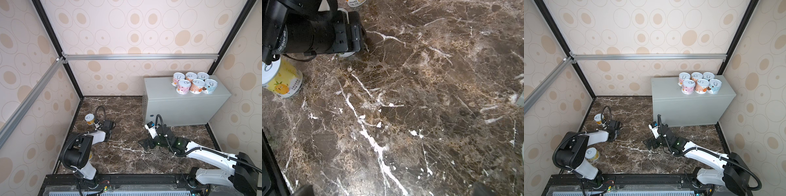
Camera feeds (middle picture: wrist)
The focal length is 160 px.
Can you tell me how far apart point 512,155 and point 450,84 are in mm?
124

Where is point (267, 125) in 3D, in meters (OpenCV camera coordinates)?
(-0.297, 0.061, 0.385)

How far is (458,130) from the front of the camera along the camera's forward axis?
0.237 metres

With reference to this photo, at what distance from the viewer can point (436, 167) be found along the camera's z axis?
227 mm

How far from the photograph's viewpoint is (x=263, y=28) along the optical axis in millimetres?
199

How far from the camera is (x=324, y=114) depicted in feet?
1.106

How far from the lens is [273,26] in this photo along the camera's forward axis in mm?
199

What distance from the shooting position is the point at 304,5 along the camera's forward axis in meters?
0.196

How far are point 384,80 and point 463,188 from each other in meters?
0.208

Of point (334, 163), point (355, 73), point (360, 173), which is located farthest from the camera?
point (355, 73)

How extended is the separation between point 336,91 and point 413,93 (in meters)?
0.172

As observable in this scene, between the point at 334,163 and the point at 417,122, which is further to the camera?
the point at 334,163

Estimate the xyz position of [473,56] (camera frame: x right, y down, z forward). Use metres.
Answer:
(0.136, -0.065, 0.275)

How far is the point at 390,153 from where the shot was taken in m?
0.257

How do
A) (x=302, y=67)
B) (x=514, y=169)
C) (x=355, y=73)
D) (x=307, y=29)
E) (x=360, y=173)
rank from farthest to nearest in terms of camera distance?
(x=302, y=67), (x=355, y=73), (x=360, y=173), (x=307, y=29), (x=514, y=169)

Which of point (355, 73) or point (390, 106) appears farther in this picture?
point (355, 73)

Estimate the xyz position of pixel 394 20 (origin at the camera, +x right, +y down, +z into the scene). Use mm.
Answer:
(4, -168, 379)

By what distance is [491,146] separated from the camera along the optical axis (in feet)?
0.706

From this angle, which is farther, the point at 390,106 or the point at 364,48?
the point at 364,48

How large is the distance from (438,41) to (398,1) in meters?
0.164

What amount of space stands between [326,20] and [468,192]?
0.325 meters

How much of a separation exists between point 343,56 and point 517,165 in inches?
14.52

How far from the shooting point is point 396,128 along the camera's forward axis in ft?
0.886
